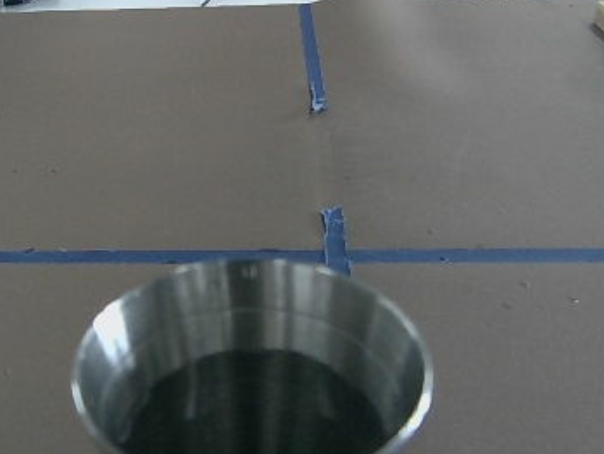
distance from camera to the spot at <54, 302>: 32 cm
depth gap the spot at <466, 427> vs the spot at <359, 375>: 14 cm
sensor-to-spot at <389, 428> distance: 12 cm
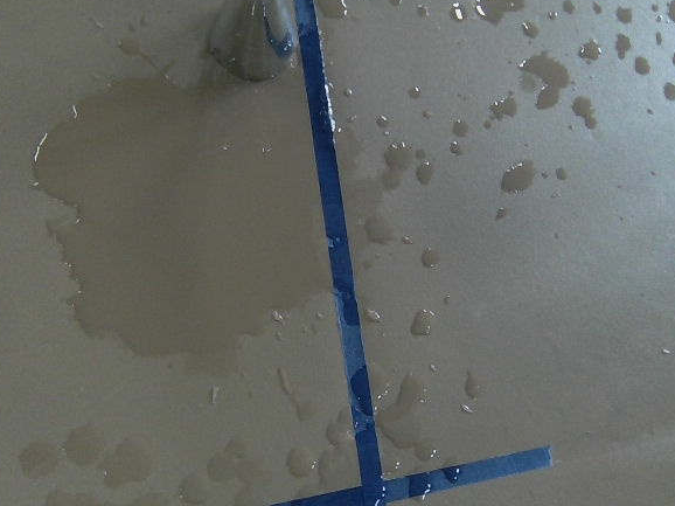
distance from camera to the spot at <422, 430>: 26 cm
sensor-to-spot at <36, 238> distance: 24 cm
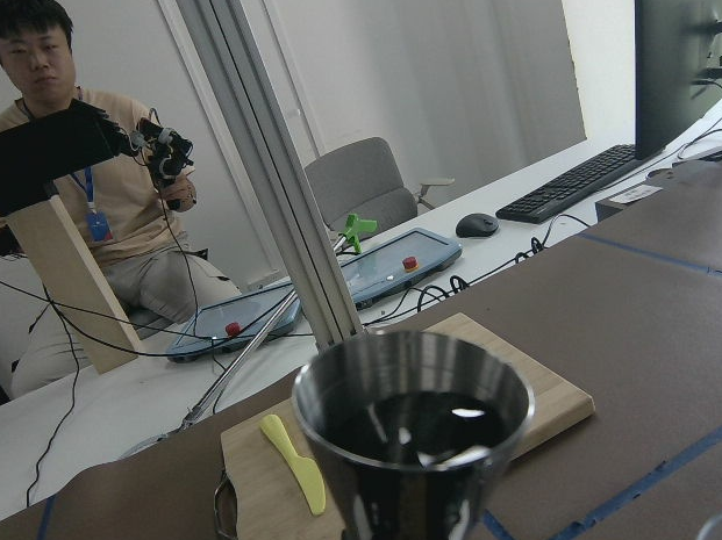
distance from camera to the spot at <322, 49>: 254 cm
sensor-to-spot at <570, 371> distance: 55 cm
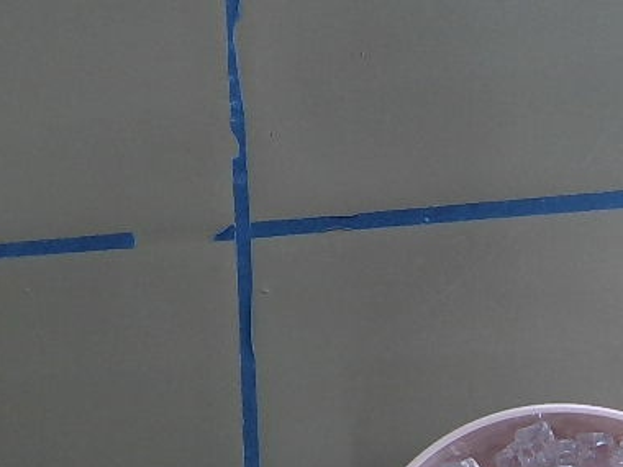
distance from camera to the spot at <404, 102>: 45 cm
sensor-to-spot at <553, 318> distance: 42 cm
